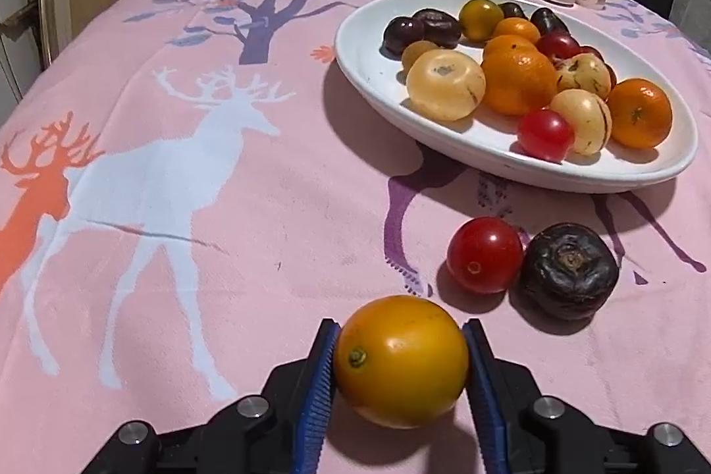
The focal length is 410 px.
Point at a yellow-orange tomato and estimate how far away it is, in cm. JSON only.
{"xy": [399, 363], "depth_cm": 9.4}
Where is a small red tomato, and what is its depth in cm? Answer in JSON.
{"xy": [483, 259], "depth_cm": 14.4}
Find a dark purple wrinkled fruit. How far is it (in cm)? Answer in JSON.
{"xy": [571, 271], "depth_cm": 14.6}
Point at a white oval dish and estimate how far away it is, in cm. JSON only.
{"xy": [457, 137], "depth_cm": 17.1}
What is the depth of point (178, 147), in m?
0.195
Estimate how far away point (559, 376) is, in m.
0.138
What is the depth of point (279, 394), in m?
0.085
